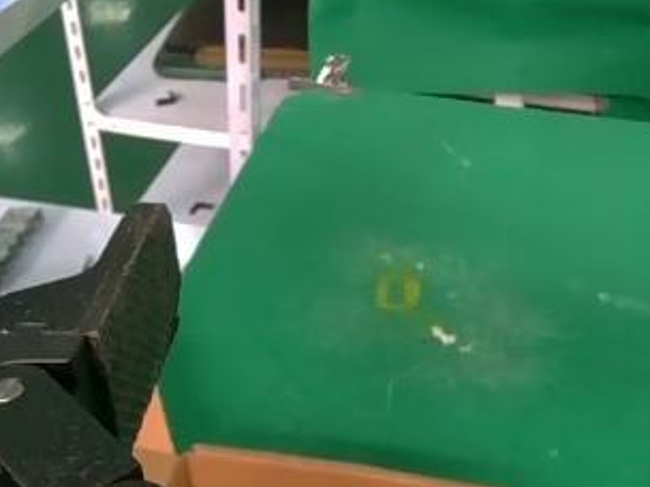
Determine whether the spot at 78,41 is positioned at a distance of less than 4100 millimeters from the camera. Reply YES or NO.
YES
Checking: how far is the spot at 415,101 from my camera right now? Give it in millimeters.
893 millimeters
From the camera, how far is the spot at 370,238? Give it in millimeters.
731 millimeters
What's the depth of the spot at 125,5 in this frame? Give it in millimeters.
2561 millimeters
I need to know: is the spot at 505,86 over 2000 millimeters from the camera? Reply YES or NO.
NO
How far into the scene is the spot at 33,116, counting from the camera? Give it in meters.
2.174 meters
